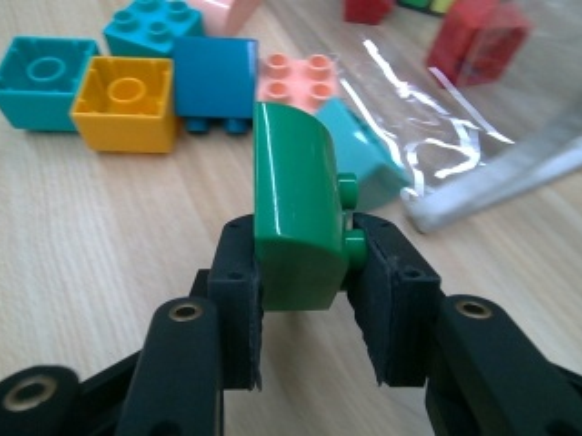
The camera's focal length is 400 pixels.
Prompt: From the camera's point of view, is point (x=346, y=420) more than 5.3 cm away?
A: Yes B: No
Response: A: Yes

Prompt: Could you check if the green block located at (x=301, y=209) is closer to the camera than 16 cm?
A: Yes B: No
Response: A: Yes

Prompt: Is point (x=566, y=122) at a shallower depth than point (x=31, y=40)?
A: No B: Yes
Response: B: Yes

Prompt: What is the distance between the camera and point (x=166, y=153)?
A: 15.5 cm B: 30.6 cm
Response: A: 15.5 cm

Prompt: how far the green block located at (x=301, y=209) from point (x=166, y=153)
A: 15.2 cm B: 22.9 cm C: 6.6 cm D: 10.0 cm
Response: D: 10.0 cm

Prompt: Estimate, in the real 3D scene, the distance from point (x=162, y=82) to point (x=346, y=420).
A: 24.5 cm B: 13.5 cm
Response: B: 13.5 cm

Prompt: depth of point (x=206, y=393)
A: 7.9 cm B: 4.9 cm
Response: B: 4.9 cm

